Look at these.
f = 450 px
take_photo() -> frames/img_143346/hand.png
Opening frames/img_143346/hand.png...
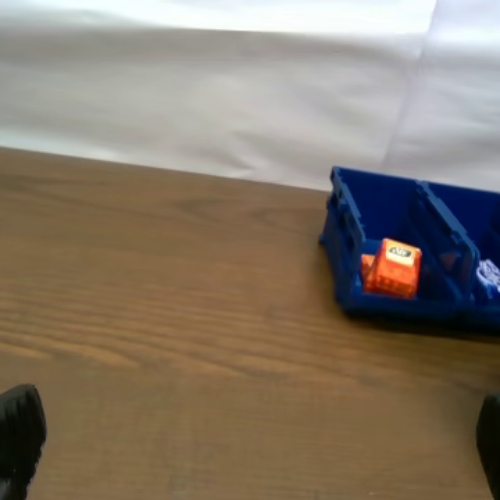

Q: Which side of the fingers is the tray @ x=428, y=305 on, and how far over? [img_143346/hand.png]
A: Best guess: 13.2 cm to the right.
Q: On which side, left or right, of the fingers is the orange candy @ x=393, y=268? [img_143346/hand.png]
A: Right, that's it.
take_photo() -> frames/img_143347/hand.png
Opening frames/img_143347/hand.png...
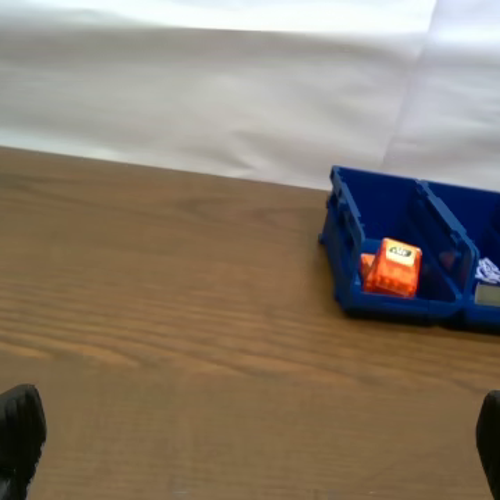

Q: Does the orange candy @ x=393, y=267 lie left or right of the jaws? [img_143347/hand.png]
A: From what I can see, right.
